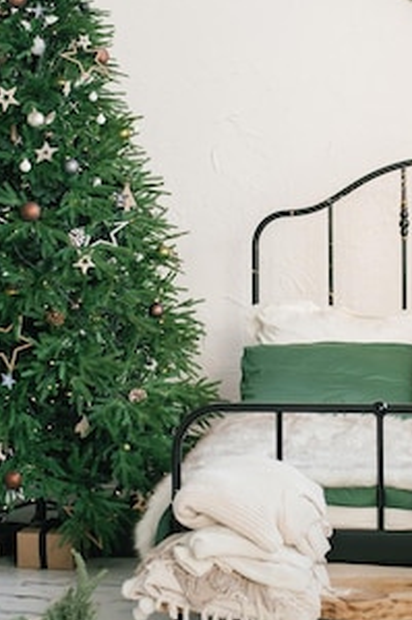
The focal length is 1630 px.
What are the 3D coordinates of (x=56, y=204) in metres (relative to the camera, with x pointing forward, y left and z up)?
(4.75, 0.43, 0.31)

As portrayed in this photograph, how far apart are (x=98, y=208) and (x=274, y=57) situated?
107cm

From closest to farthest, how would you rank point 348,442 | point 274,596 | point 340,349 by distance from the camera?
point 274,596, point 348,442, point 340,349

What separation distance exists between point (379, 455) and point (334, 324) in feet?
4.17

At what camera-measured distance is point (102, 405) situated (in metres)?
4.69

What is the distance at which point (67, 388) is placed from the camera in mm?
4795

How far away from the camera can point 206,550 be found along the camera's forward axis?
11.6 ft

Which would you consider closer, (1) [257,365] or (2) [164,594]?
(2) [164,594]

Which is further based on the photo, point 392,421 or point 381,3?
point 381,3

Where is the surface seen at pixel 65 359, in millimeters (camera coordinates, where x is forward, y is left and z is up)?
(4654, 398, -139)

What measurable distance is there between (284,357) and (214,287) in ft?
2.10

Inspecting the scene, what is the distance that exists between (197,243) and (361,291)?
575 millimetres

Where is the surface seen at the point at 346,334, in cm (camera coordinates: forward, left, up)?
(504, -43, -8)

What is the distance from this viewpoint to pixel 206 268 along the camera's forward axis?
5.51m

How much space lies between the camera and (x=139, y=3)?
18.0 ft

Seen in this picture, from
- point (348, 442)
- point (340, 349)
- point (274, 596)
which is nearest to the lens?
point (274, 596)

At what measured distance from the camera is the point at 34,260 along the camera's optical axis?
186 inches

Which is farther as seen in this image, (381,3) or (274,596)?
(381,3)

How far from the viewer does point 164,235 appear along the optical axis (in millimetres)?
4967

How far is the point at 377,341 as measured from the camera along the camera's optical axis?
502cm

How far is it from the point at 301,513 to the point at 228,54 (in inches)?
88.5

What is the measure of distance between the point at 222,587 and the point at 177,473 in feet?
1.16

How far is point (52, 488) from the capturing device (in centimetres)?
470
